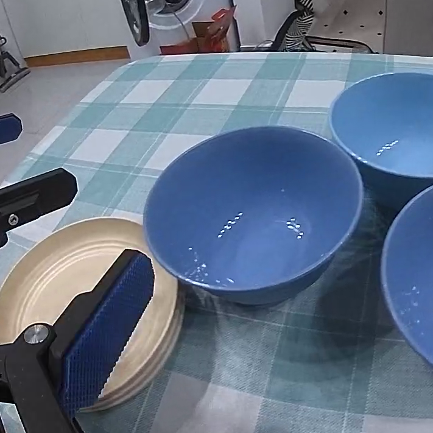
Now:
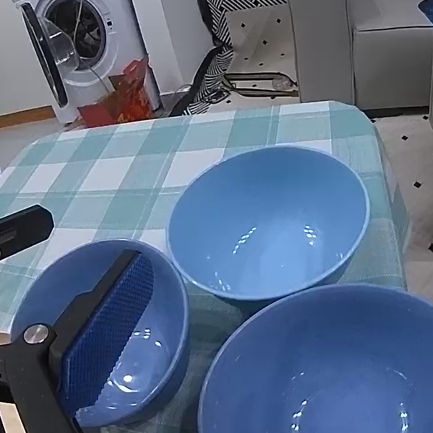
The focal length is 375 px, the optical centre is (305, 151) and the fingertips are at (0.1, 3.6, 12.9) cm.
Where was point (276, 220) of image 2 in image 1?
[412, 136]
